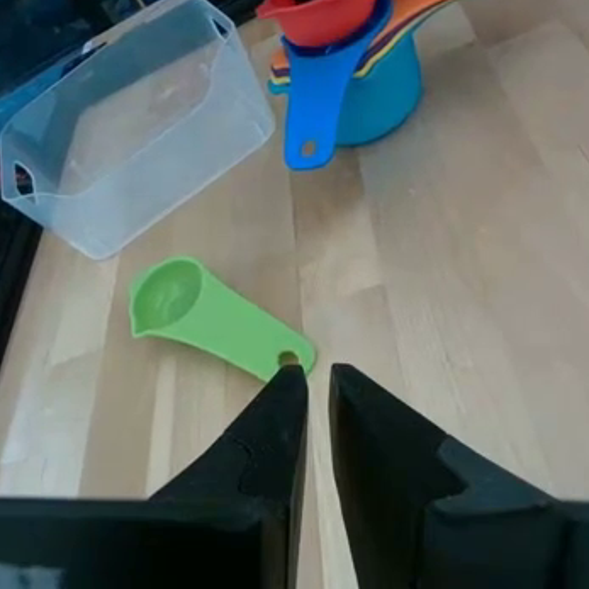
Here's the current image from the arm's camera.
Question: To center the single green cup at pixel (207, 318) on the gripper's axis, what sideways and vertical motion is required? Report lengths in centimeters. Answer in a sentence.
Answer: The in-plane displacement from the gripper axis to the single green cup at pixel (207, 318) amounts to 4.1 cm left and 6.1 cm down.

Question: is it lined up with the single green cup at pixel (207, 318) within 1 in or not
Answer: No

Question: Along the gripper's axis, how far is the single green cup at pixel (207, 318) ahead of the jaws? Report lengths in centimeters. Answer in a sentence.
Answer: The approach depth from the fingertips to the single green cup at pixel (207, 318) is about 17.8 cm.

